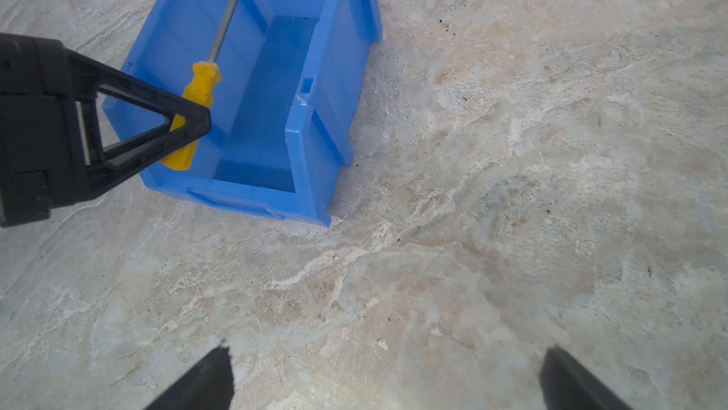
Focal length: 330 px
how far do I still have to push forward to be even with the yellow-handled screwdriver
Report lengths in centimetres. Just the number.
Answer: 15.6
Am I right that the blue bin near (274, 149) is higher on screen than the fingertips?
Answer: yes
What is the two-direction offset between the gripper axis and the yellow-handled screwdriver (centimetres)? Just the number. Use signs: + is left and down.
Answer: [12.4, -3.7]
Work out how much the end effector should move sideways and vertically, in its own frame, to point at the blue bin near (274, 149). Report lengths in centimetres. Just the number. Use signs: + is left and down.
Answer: [11.5, 3.8]
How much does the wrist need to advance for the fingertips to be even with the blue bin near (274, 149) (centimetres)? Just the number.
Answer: 24.4
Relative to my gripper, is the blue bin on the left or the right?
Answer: left
